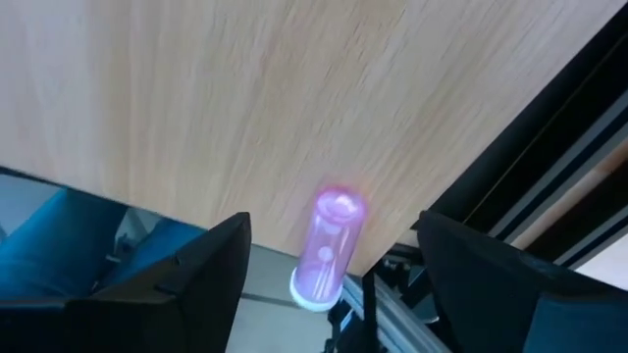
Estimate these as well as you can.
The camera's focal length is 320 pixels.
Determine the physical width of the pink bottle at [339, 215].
0.9 inches

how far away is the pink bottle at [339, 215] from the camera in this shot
5.5 inches

